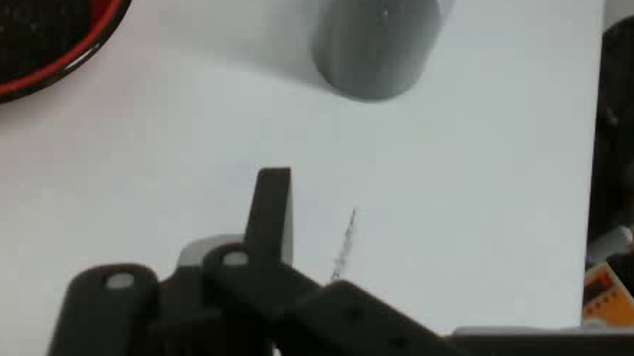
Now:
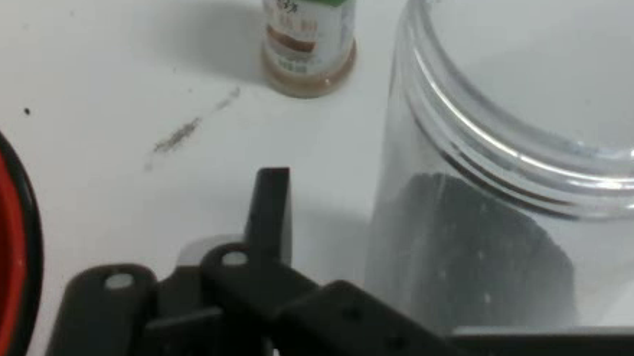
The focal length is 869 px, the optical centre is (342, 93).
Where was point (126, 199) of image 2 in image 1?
out of view
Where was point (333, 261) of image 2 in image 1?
[300, 1]
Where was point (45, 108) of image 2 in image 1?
out of view
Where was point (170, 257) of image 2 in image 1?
out of view
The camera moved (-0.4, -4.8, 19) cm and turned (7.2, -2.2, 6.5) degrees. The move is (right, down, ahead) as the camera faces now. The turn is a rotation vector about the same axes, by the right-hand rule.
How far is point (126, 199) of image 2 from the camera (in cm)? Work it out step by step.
Match in image 1: out of view, so can't triangulate
Depth by eye: about 31.7 cm
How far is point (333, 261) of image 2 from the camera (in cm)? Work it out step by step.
Match in image 1: (300, 1)
Lens distortion: small
Corrected for the turn = (300, 1) rotated by (-7.2, 2.2, -6.5) degrees = (330, 114)
Shift in y = 114 - 261 = -147 px
Pixels from centre = 114 - 93 = 21 px
Depth = (focal length * move down - pixels from centre * move ahead) / shift = (869 * (-4.8) - 21 * 19) / (-147) = (-4171.2 - 399) / (-147) = -4570.2 / (-147) = 31.1 cm
